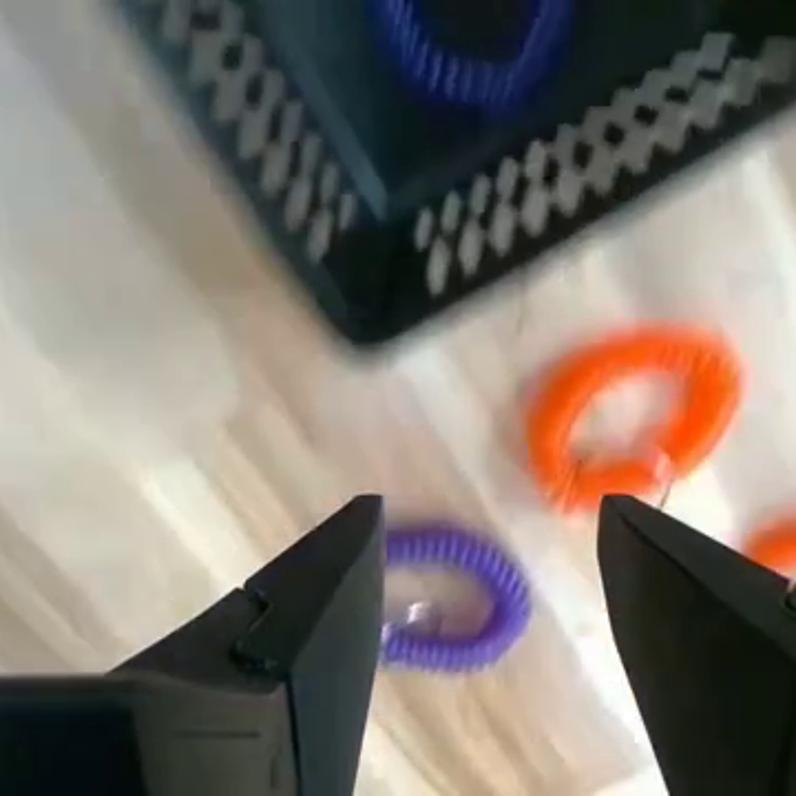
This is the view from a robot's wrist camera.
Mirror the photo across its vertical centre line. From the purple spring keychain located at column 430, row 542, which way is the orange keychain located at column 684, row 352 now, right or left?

left

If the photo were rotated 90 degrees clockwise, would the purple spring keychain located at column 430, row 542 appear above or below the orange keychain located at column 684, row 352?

above

